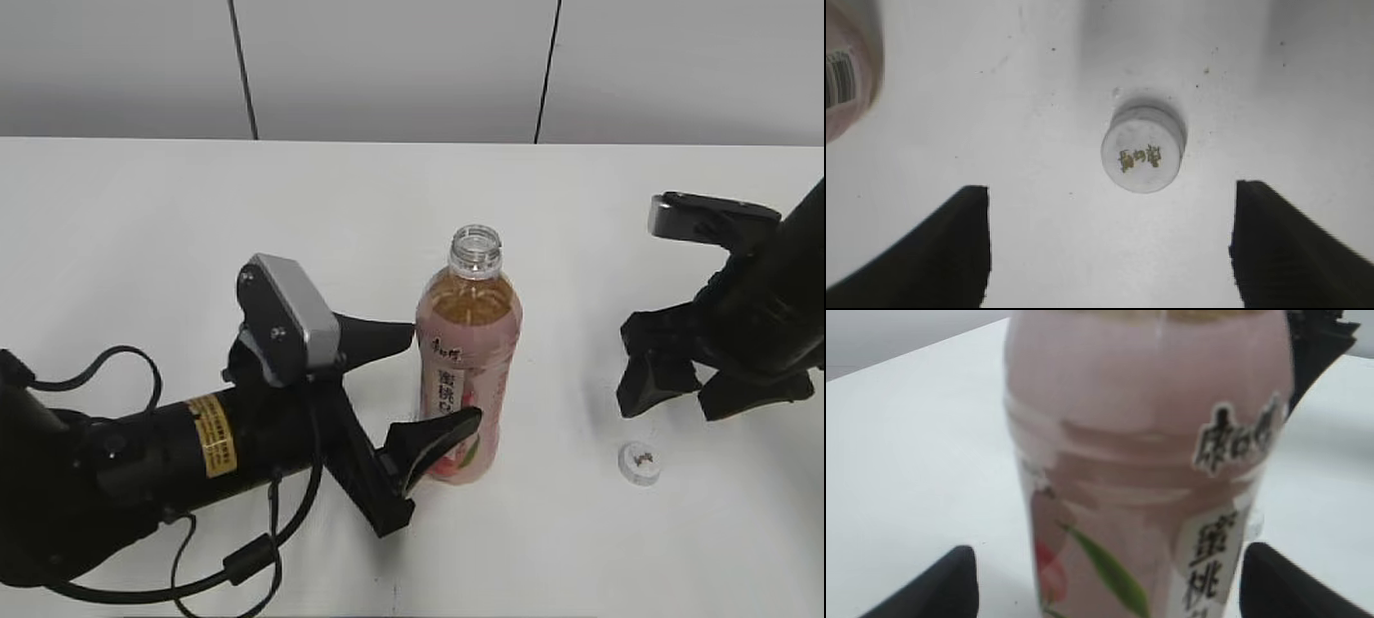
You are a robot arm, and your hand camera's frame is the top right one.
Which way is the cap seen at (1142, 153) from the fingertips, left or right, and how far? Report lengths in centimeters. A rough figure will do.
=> The sideways correction needed to align the end effector with the cap seen at (1142, 153) is 1 centimeter to the right.
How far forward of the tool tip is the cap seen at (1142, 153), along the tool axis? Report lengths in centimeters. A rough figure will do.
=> The approach depth from the fingertips to the cap seen at (1142, 153) is about 5 centimeters.
